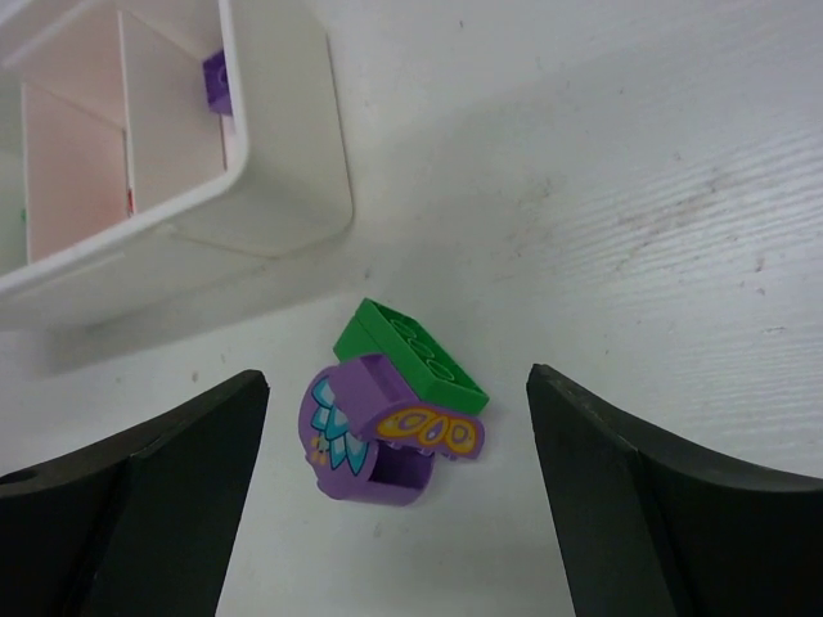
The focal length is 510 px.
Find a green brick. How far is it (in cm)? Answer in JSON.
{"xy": [435, 378], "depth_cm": 17.9}
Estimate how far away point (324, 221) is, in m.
0.242
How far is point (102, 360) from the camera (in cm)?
33.8
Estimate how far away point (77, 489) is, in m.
0.068
